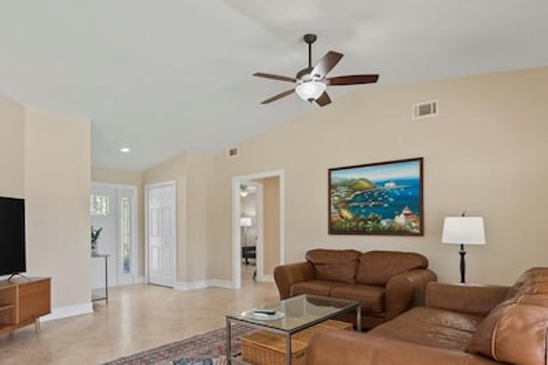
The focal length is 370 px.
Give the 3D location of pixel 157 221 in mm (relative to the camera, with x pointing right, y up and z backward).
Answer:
(-2387, -801, -7205)

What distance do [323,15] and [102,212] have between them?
17.5 ft

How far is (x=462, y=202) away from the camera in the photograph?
465 cm

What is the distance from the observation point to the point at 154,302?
5372mm

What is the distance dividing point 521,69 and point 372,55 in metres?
1.62

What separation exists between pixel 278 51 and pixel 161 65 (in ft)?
3.96

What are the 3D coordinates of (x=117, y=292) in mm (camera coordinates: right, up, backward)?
(-2788, -1958, -6081)

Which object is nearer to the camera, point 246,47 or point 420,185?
point 246,47

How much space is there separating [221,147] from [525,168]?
446cm

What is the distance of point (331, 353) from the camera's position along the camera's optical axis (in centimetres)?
159

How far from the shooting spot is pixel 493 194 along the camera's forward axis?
4.49m

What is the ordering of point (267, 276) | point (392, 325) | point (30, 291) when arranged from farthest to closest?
point (267, 276), point (30, 291), point (392, 325)

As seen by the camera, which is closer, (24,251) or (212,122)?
(24,251)

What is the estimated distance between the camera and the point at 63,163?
4.44 meters

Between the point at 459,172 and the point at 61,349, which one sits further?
the point at 459,172

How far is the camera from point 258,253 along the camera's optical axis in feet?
26.0

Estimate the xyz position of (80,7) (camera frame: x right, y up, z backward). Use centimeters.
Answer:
(-152, 135, -288)

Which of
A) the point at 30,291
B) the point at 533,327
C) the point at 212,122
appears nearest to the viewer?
the point at 533,327

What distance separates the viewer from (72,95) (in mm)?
4131

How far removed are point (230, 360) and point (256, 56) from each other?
2991 mm

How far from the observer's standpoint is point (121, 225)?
697cm

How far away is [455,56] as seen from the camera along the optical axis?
4.18 metres

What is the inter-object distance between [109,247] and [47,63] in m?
4.09
